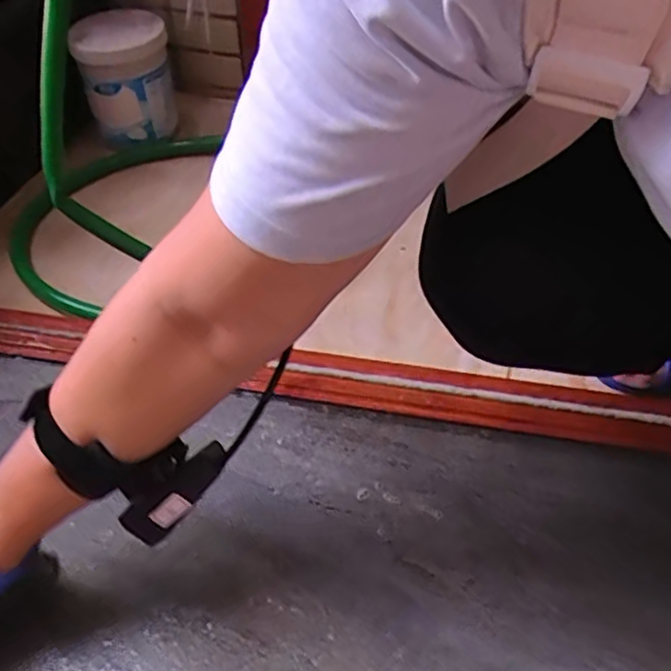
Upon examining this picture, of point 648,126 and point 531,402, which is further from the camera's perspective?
point 531,402

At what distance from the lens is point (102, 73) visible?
2.433 ft

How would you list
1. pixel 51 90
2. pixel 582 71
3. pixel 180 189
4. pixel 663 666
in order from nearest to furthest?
pixel 582 71 < pixel 663 666 < pixel 51 90 < pixel 180 189

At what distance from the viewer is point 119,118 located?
0.795 m

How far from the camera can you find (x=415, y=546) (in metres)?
0.481

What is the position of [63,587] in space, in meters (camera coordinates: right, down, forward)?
(-0.203, 0.188, 0.473)

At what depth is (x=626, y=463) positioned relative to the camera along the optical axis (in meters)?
0.526

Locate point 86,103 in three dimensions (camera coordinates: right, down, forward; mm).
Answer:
(-304, -284, 776)

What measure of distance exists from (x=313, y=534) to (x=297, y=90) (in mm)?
355

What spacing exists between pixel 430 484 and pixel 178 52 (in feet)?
2.211

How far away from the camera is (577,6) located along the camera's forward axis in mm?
178

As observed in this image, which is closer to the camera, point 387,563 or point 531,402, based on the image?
point 387,563

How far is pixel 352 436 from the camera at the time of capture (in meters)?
0.540

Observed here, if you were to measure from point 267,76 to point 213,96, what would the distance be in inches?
29.26

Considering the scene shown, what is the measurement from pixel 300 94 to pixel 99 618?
0.420 metres

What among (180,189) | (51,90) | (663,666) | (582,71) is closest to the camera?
(582,71)

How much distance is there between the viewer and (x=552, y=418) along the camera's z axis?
537 mm

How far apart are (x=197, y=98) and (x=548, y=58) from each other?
80.2 centimetres

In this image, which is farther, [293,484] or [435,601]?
[293,484]

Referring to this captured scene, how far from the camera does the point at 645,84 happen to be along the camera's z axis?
191 mm

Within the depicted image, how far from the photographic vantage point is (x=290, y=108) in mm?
225

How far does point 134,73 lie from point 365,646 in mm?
663

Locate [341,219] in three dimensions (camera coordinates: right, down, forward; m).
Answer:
(0.002, -0.044, 0.248)
